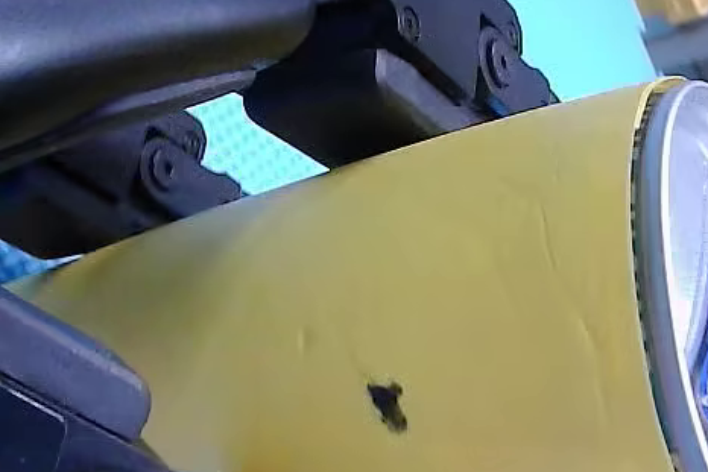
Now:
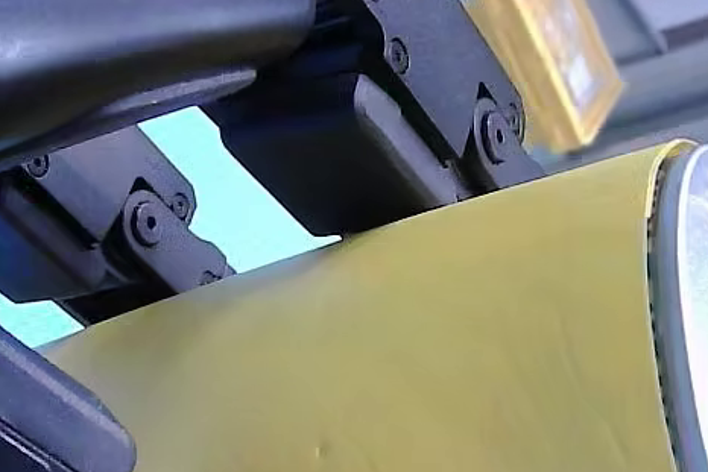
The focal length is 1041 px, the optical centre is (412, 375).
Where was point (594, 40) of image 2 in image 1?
out of view
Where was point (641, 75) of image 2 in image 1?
out of view
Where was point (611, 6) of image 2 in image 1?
out of view
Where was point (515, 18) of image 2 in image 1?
out of view
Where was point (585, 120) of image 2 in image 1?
out of view
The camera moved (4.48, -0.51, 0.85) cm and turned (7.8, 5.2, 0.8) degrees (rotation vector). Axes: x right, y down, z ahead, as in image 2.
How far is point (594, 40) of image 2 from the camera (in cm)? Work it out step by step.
Match in image 1: out of view, so can't triangulate
Depth by eye ≈ 186.2 cm
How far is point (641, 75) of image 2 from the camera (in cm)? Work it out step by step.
Match in image 1: out of view, so can't triangulate
Depth by eye ≈ 231.8 cm
